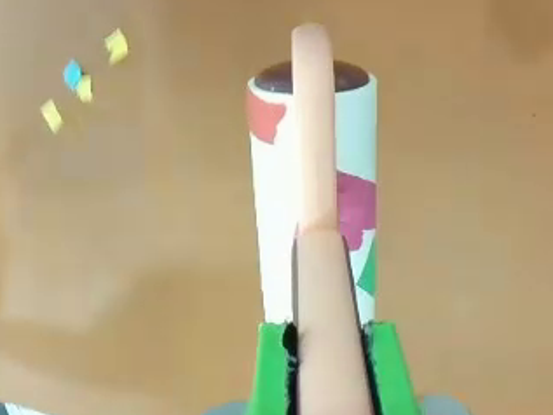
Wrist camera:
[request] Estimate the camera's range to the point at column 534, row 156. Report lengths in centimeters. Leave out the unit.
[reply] 40
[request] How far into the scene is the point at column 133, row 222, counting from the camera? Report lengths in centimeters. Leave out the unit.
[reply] 61
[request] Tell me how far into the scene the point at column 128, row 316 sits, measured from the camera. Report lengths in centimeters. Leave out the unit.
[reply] 65
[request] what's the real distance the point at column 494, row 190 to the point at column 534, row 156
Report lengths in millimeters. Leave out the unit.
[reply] 38
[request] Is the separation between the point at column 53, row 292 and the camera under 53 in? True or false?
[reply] true
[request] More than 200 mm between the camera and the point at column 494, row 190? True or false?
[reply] true
